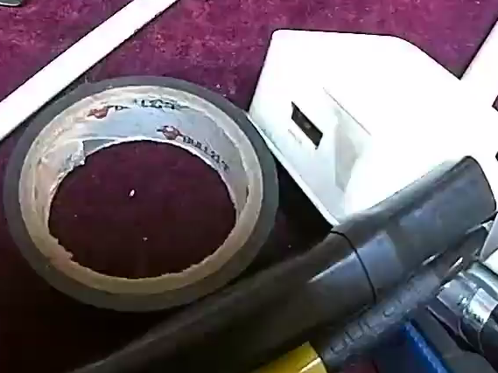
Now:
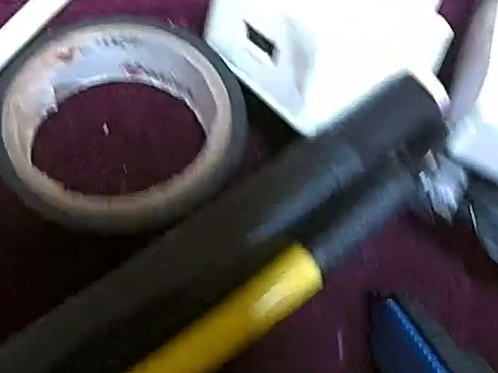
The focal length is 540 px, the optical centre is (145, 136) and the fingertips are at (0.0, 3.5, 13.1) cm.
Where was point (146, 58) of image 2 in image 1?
[184, 124]
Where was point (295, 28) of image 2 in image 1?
[344, 116]
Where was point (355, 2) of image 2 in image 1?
[413, 88]
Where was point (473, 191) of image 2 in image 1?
out of view
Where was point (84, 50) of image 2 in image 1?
[120, 108]
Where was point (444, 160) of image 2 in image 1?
[478, 270]
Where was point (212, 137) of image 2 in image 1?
[239, 221]
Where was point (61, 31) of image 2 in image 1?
[100, 84]
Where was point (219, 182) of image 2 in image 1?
[237, 271]
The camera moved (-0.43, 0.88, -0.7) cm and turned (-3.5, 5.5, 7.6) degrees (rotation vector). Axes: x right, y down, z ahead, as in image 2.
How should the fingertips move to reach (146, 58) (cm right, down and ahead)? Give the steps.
Same point in image 1: (184, 124)
Lens distortion: small
Without the rotation = (184, 124) rotated by (3.5, -5.5, -7.6) degrees = (128, 89)
Parallax in y = 89 − 58 = 31 px
Pixels from centre = 89 − 136 = -47 px
Depth = (focal length × move down − pixels from centre × move ahead) / parallax = (540 × 0.88 − (-47) × (-0.7)) / 31 = (475.2 − 32.9) / 31 = 442.3 / 31 = 14.3 cm
Right of the camera = (x − centre x) × depth / focal length = (146 − 145) × 14.3 / 540 = 0.0 cm
Down from the camera = (y − centre y) × depth / focal length = (58 − 136) × 14.3 / 540 = -2.1 cm
Offset = (right, down, depth) − fingertips = (0.0, -2.1, 14.3) − (0.0, 3.5, 13.1) = (0.0, -5.6, 1.2) cm
Between the fingers? no
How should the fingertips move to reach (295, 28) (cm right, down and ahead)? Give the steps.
Same point in image 1: (344, 116)
Lens distortion: too large to triangulate
Estimated depth ≈ 11.4 cm
Right of the camera ≈ 3.3 cm
Down from the camera ≈ -2.4 cm
Offset = (right, down, depth) − fingertips = (3.3, -2.4, 11.4) − (0.0, 3.5, 13.1) = (3.3, -5.9, -1.7) cm
Between the fingers? no
